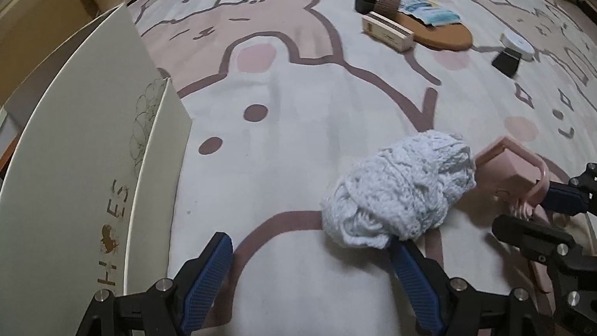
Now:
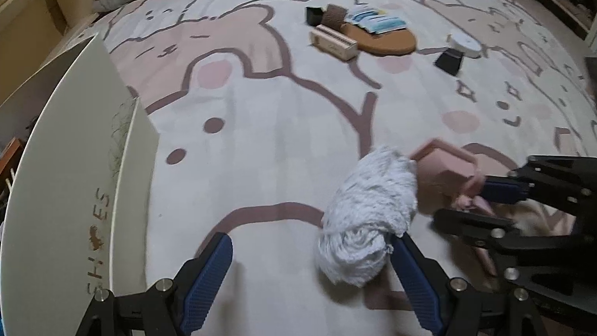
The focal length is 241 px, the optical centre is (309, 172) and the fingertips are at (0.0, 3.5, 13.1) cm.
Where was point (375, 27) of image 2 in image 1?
[430, 19]
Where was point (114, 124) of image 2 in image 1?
[140, 106]
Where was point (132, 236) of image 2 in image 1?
[154, 235]
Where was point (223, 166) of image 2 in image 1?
[266, 160]
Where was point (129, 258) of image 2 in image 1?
[150, 261]
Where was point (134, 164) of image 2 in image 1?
[162, 153]
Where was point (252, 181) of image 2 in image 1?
[300, 180]
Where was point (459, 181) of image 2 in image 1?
[525, 187]
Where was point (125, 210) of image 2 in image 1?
[148, 206]
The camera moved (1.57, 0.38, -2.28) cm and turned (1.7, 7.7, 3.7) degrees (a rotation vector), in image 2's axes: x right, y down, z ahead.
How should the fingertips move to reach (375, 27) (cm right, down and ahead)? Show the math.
Same point in image 1: (430, 19)
Lens distortion: too large to triangulate
Depth: about 25.5 cm
Right of the camera: about 8.3 cm
Down from the camera: about -18.2 cm
Offset = (right, down, depth) - fingertips = (8.3, -18.2, 25.5) - (0.0, 3.5, 13.1) = (8.3, -21.7, 12.4) cm
Between the fingers? no
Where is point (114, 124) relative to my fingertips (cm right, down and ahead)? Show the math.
Same point in image 1: (140, 106)
Lens distortion: too large to triangulate
Depth: about 12.4 cm
Right of the camera: about -13.5 cm
Down from the camera: about -3.3 cm
Offset = (right, down, depth) - fingertips = (-13.5, -3.3, 12.4) - (0.0, 3.5, 13.1) = (-13.5, -6.8, -0.7) cm
Between the fingers? no
